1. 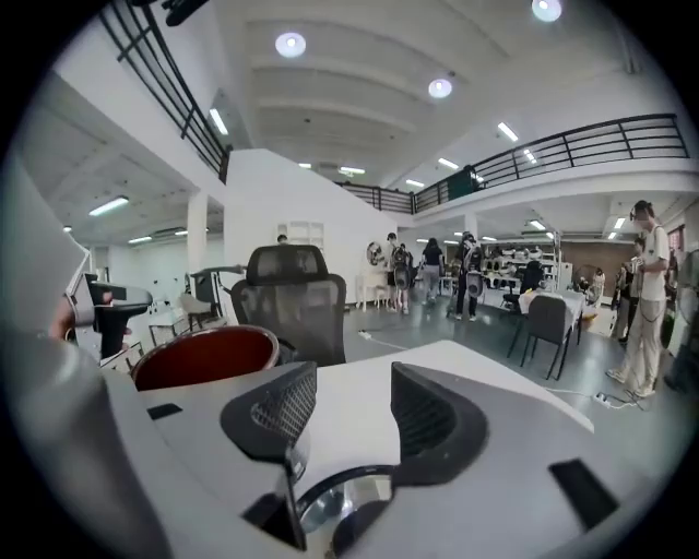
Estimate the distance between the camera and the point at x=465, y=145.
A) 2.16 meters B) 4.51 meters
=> B
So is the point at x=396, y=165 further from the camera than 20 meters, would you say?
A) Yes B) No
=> B
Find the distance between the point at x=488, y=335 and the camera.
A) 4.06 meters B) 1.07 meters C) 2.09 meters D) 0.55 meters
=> C
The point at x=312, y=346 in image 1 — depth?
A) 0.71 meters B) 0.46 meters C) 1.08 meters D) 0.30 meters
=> A
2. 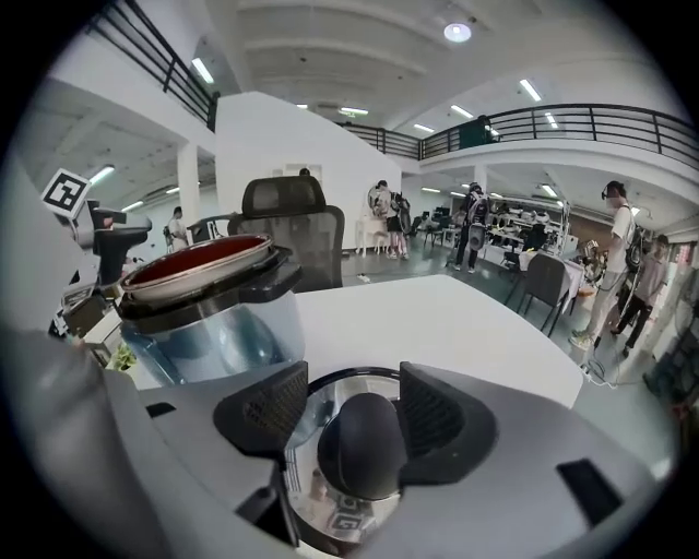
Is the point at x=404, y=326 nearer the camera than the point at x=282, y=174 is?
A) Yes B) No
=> A
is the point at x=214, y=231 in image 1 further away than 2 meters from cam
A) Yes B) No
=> A
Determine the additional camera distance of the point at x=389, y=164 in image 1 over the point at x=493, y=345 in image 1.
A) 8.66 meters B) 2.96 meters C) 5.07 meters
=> C
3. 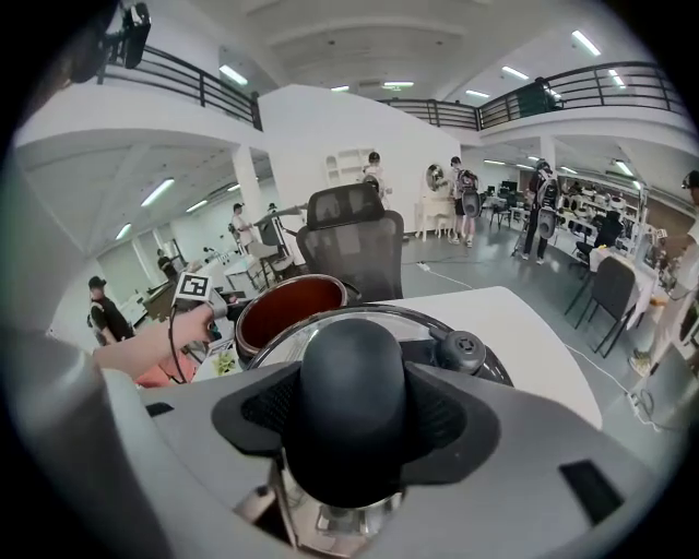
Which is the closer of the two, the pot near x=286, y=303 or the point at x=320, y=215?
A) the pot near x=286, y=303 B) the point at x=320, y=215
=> A
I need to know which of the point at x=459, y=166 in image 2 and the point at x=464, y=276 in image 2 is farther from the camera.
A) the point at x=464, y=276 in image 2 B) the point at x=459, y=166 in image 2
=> B
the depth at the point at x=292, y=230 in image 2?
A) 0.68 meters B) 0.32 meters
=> A
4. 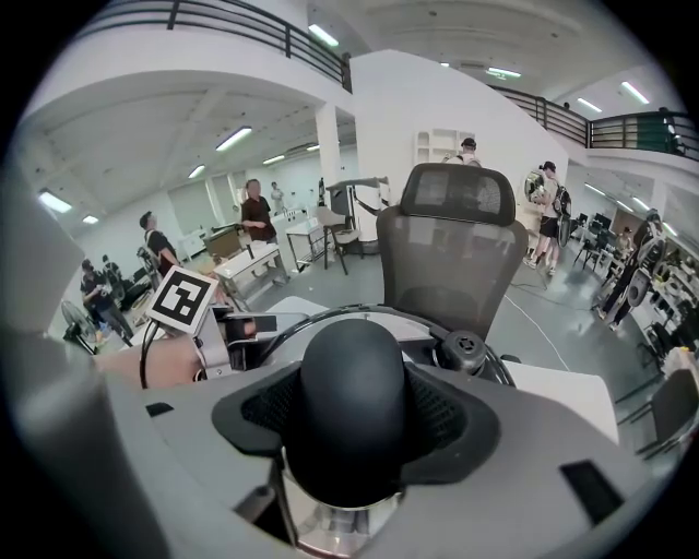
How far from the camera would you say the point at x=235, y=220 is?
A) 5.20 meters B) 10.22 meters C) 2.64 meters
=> A
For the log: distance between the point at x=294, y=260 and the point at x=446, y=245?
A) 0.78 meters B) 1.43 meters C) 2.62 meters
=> C
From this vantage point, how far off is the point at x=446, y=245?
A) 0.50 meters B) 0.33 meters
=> A
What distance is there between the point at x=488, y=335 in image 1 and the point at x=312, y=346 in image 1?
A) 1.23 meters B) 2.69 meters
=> B
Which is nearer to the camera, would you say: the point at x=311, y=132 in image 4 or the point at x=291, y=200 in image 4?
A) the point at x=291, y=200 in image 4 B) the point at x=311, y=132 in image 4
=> B
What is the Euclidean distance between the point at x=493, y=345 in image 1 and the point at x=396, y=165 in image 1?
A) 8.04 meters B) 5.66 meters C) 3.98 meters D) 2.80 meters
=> A
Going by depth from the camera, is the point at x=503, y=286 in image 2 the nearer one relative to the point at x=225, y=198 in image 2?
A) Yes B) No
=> A
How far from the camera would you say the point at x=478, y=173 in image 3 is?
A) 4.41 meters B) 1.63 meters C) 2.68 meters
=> A
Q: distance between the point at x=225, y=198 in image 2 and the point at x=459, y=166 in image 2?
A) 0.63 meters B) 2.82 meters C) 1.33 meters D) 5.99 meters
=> D
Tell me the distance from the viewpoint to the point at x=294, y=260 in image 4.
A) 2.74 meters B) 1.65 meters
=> A
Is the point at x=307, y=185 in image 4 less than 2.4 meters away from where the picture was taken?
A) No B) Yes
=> A
